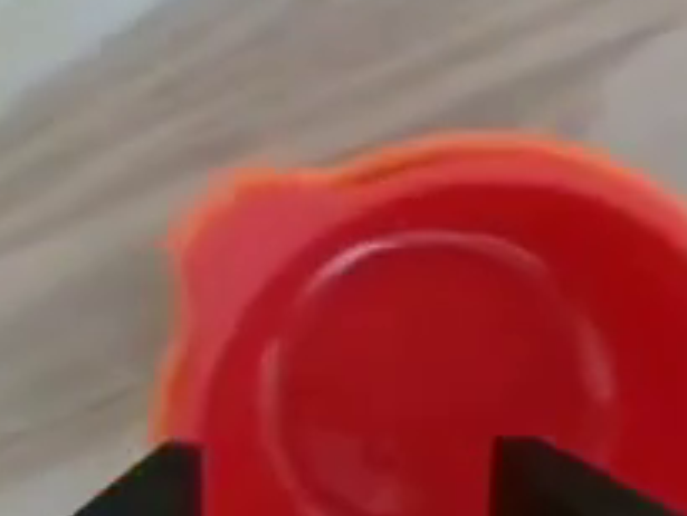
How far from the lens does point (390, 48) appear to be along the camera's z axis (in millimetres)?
184

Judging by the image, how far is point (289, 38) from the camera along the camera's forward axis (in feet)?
0.597

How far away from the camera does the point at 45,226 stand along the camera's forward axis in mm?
181

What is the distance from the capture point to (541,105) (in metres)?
0.189

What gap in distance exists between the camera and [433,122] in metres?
0.187

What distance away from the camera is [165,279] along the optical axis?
0.608 feet

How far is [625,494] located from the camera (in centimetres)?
9.2

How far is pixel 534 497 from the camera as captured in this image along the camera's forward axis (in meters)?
0.093

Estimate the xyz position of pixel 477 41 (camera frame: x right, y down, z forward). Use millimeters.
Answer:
(22, -36, 186)

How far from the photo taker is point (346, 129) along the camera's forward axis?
0.608 feet
